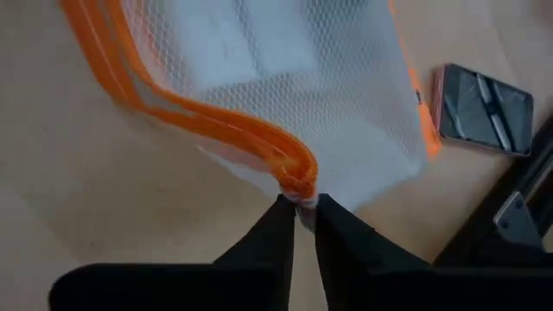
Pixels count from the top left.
<question>Distance of the surface at (55, 120) from the lens (centimetres)?</question>
<answer>15.2 centimetres</answer>
<question>The surface at (272, 225) — depth (centimetres)?</question>
<answer>7.5 centimetres</answer>
<question>What depth would a depth sensor at the camera report for the surface at (332, 294) (centimetres)?</question>
<answer>8.0 centimetres</answer>
<question>Could you figure out which of the surface at (400, 197) and the surface at (142, 50) is farther away?</question>
<answer>the surface at (400, 197)</answer>
<question>Now find how far the surface at (332, 294) is from the surface at (55, 120). In centimetres, please.</question>
<answer>16.7 centimetres</answer>
